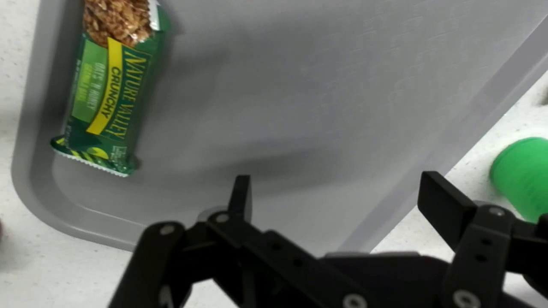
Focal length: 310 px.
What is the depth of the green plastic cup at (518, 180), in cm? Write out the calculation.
True size ≈ 6.2 cm
Opposite edges: (518, 140), (518, 212)
Size in the image = 212 - 140 = 72 px
Distance from the camera = focal length · true size / size in the image = 310 · 6.2 / 72 = 26.7 cm
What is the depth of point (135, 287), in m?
0.081
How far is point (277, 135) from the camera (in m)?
0.246
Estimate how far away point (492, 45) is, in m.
0.223
